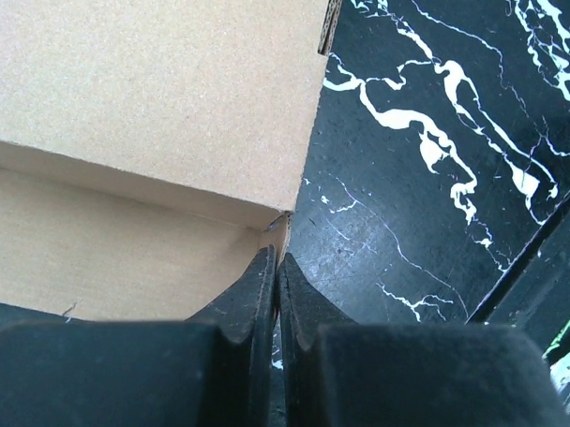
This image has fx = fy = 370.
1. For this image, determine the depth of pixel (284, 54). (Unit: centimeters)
Estimated at 13.0cm.
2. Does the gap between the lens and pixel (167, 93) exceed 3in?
Yep.
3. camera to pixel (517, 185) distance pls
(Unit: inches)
Somewhere near 8.5in.
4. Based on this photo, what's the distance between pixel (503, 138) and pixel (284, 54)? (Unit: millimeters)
Roughly 158mm.
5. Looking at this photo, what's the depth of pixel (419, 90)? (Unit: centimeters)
Close to 21.2cm.
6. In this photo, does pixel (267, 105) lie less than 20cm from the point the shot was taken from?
Yep.
